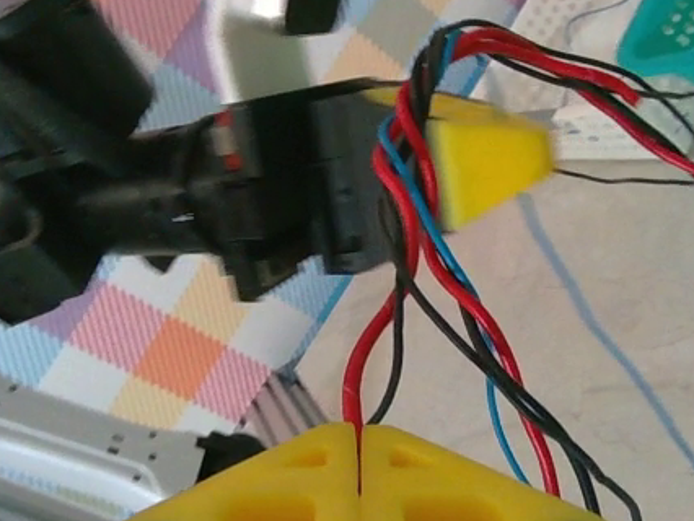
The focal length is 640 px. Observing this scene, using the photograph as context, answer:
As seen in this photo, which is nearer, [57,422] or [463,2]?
[57,422]

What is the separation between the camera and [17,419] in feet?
1.508

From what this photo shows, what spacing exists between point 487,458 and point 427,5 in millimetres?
609

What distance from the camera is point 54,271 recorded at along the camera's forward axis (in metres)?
0.275

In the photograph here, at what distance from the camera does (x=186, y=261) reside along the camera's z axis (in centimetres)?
80.1

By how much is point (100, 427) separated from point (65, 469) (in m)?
0.036

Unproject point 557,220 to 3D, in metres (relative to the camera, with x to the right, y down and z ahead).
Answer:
(0.183, -0.035, 0.552)

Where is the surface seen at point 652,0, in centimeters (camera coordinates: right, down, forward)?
(20.5, -17.5, 41.6)

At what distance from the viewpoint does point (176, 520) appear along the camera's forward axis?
6.8 centimetres

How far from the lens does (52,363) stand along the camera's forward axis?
77.5 centimetres

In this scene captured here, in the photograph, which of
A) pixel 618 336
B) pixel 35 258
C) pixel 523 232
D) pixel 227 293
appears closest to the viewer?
pixel 35 258

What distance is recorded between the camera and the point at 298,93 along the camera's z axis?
211mm

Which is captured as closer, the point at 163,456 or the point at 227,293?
the point at 163,456

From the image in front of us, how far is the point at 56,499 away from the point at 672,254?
2.477ft

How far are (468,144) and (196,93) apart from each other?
0.635 m

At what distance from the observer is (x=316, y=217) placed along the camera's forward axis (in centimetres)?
22.3

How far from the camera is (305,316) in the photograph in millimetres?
875
